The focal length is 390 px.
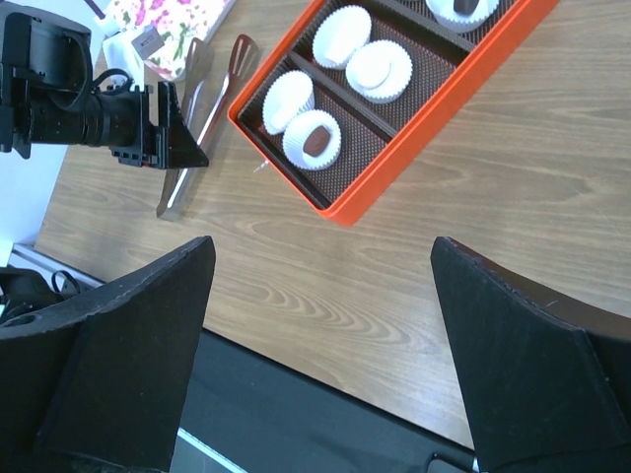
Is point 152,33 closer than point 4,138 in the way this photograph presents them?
No

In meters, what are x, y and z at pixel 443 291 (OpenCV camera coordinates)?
(0.044, 0.018, 0.139)

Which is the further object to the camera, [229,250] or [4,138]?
[229,250]

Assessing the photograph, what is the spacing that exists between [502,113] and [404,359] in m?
0.259

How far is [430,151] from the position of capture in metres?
0.402

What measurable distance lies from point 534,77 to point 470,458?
0.359 metres

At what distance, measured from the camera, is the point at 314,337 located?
42.4 centimetres

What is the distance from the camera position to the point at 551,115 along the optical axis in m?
0.356

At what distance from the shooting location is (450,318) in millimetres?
131

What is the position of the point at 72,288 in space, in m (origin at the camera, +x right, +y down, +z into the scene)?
(-0.397, 0.078, 0.612)

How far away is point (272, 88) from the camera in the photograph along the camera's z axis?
1.536 ft

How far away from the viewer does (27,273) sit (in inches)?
19.63

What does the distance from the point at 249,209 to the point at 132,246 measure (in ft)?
0.733

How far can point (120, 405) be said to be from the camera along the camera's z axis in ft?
0.285

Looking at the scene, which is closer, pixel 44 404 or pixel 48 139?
pixel 44 404

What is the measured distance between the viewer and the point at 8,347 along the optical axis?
0.057 metres

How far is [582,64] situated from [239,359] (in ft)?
1.538
